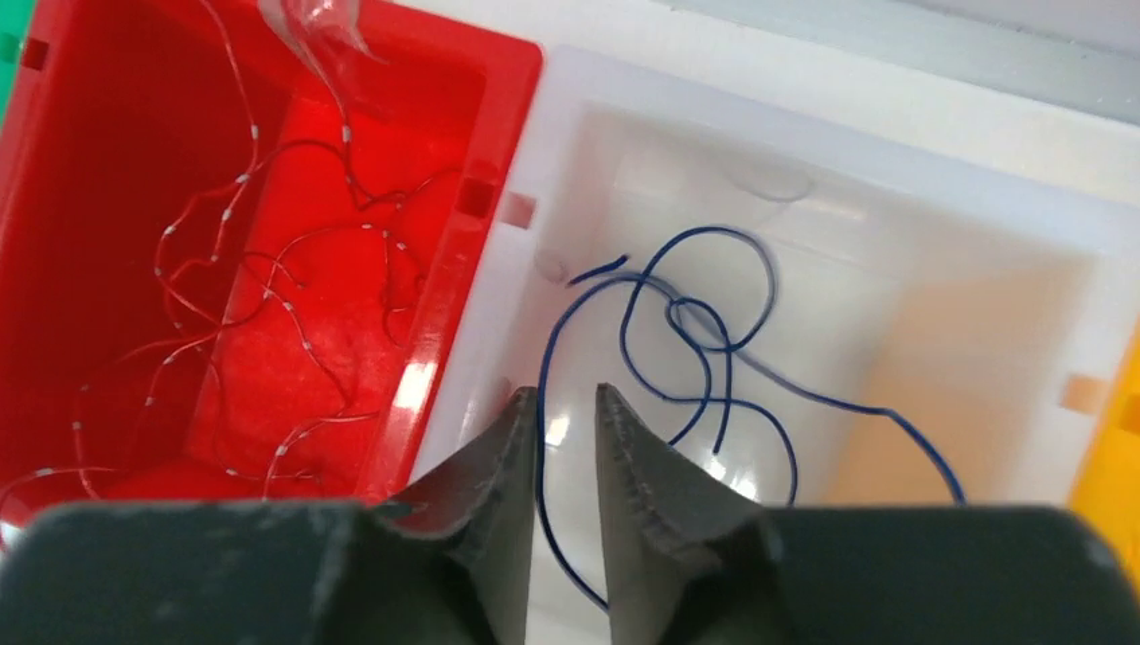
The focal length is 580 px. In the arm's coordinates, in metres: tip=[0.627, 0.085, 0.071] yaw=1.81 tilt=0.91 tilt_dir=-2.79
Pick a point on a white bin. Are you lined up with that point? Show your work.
White bin: at (960, 308)
Spot straight below the gripper: (586, 384)
Error right in the picture ≈ 0.099 m
Error up in the picture ≈ 0.023 m
Picture right, in the arm's axes = (cos(yaw), sin(yaw)) = (cos(1.81), sin(1.81)) = (-0.237, 0.972)
Picture up, in the arm's axes = (-sin(yaw), cos(yaw)) = (-0.972, -0.237)
Move = error right × picture right + error up × picture up = 0.099 × (-0.237, 0.972) + 0.023 × (-0.972, -0.237) = (-0.046, 0.091) m
Goal = tip + move = (0.627, 0.085) + (-0.046, 0.091) = (0.581, 0.176) m
Distance to move = √((-0.046)² + 0.091²) = 0.102 m
Lined up (within 0.02 m)? 0.102 ≥ 0.02, so no
